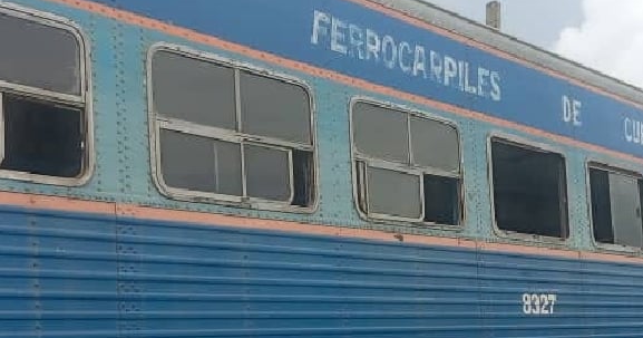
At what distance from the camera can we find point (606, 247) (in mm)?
8545

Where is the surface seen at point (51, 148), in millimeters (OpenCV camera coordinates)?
(-1223, -93, 4346)

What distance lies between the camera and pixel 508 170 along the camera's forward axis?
7.51m

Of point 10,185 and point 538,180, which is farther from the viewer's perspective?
point 538,180

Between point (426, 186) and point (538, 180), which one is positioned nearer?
point (426, 186)

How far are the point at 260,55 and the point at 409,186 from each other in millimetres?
1527

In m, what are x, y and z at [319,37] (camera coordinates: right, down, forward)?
(-0.02, -0.80, 6.04)

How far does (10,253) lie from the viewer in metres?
4.04

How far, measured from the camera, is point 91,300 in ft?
14.3

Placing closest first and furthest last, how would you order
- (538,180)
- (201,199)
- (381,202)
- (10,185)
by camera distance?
1. (10,185)
2. (201,199)
3. (381,202)
4. (538,180)

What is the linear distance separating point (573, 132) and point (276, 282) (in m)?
4.07

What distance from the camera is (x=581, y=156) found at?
851cm

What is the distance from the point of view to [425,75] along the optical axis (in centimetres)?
685

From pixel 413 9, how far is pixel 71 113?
3.22m

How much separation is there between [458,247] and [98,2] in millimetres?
3227

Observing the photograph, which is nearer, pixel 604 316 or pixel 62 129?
pixel 62 129

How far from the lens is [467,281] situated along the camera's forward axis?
6.84 m

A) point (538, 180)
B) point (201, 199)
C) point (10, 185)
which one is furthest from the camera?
point (538, 180)

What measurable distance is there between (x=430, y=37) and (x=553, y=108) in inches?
69.6

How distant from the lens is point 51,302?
4177 mm

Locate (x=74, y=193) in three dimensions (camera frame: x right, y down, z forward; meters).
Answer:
(-1.13, 0.11, 4.37)

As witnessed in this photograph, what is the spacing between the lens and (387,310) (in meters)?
6.06

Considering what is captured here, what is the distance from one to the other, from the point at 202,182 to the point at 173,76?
56cm
